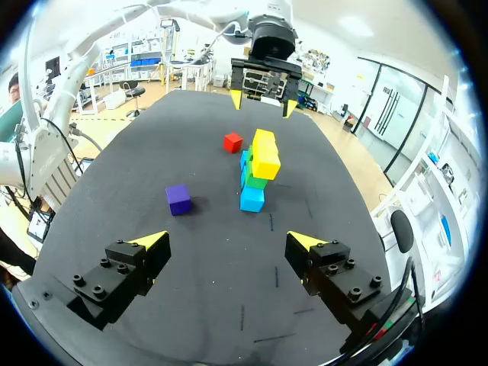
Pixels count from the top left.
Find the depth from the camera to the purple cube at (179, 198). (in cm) The purple cube at (179, 198) has a depth from the camera of 20.9 centimetres.
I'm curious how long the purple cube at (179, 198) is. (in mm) End to end, the purple cube at (179, 198) spans about 42 millimetres.
